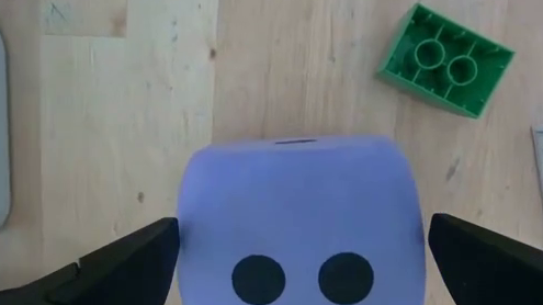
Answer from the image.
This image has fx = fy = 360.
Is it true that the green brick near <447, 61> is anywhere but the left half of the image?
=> Yes
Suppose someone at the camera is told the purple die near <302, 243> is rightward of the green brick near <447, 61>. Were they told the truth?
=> No
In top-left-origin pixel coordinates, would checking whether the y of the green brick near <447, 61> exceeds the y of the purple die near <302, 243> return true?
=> No
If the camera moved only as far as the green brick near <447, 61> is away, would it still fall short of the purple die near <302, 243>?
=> No
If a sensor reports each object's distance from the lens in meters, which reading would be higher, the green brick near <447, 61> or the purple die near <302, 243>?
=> The green brick
